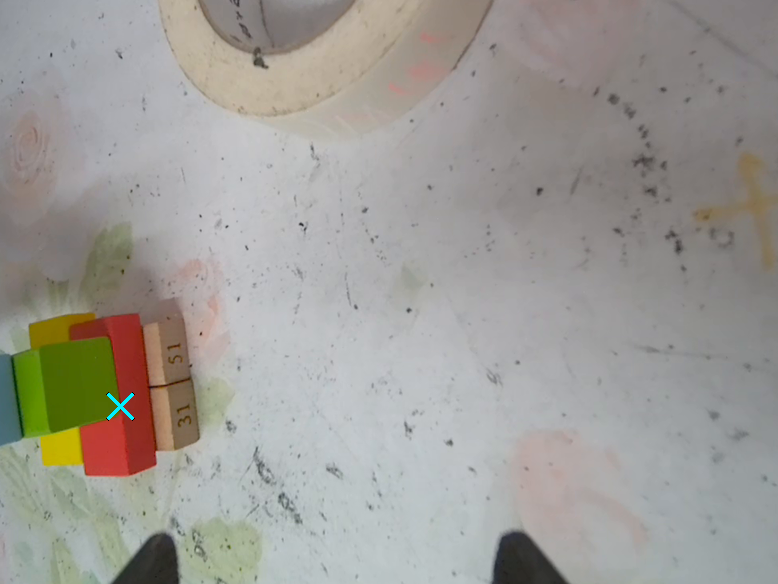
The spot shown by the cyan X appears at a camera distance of 21.4 centimeters.
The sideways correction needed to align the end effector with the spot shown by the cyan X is 8.5 centimeters to the left.
